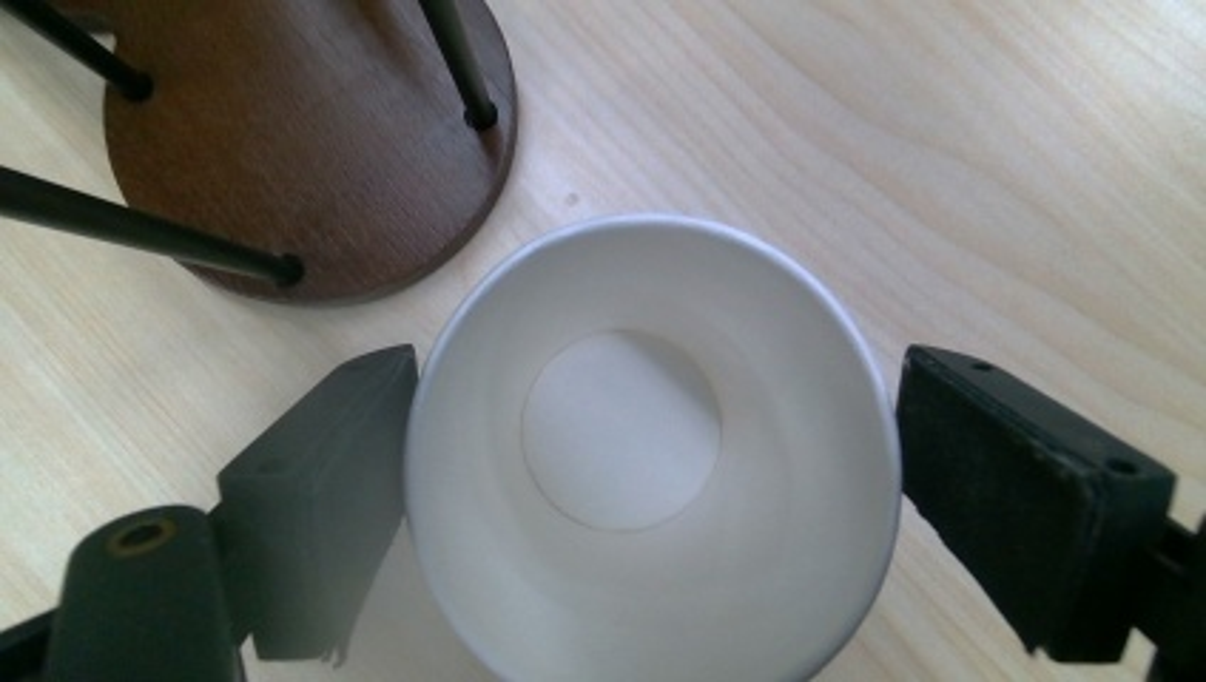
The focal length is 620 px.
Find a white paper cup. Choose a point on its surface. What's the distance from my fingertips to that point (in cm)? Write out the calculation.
Where the fingertips would meet: at (650, 376), depth ≈ 11.2 cm
White paper cup: at (655, 453), depth ≈ 16.1 cm
Forward = object depth − fingertip depth = 16.1 − 11.2 = 4.9 cm
Right of the fingertips ≈ 0.5 cm
Down from the fingertips ≈ 2.3 cm
Distance = √(forward² + right² + down²) = √(4.9² + 0.5² + 2.3²) = 5.4 cm
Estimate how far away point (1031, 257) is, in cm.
17.3
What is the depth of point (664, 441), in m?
0.161
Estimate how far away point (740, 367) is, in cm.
13.4
